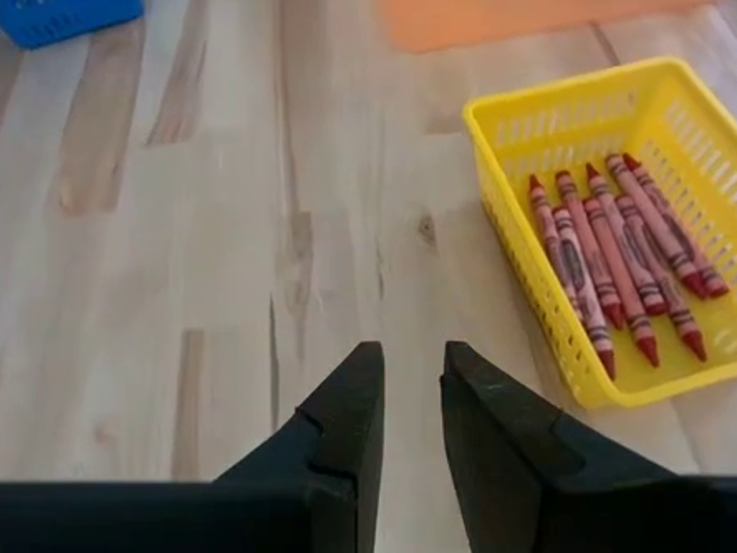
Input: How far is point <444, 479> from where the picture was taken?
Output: 221 mm.
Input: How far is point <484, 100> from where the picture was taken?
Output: 251 mm.
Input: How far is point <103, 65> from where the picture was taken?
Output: 372 mm.
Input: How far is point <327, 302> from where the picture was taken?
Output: 267 mm.
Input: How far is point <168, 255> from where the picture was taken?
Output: 286 mm.
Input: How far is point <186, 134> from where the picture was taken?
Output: 332 mm.
